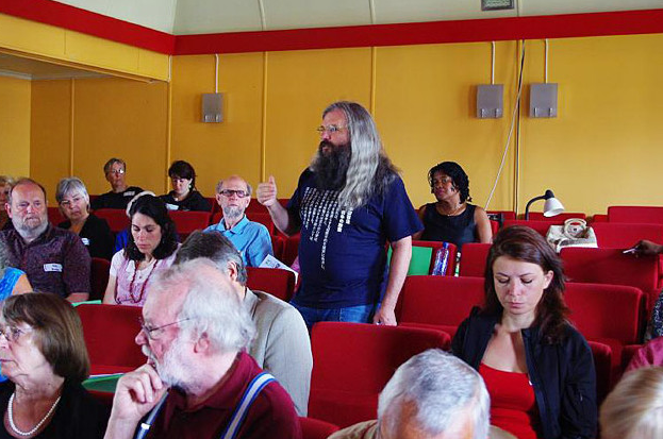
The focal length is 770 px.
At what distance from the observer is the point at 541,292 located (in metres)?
2.63

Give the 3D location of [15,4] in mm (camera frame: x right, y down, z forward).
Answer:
(-3114, -2118, 7661)

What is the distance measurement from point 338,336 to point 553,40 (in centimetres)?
624

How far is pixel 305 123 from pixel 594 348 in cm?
692

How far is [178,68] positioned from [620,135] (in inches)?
213

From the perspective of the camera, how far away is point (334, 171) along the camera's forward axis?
3222mm

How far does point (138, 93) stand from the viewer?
10.1 meters

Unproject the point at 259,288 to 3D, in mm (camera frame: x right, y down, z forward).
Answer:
(-367, 351, 3936)

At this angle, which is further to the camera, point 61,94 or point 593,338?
point 61,94

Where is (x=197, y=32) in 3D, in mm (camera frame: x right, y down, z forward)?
(-1674, -2339, 9683)

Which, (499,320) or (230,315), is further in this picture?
(499,320)

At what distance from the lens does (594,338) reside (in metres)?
3.36

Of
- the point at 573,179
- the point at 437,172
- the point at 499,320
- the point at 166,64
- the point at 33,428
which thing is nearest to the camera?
the point at 33,428

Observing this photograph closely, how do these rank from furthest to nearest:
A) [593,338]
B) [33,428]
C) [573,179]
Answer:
1. [573,179]
2. [593,338]
3. [33,428]

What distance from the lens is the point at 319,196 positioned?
3.29 meters

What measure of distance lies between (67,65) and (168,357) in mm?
7674

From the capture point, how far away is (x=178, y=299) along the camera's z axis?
1762 mm

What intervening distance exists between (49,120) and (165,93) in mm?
1933

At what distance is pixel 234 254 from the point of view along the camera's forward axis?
2.60m

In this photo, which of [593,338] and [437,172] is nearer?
[593,338]

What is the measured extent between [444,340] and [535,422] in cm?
44

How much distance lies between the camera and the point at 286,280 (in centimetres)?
389

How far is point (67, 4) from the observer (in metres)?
8.28
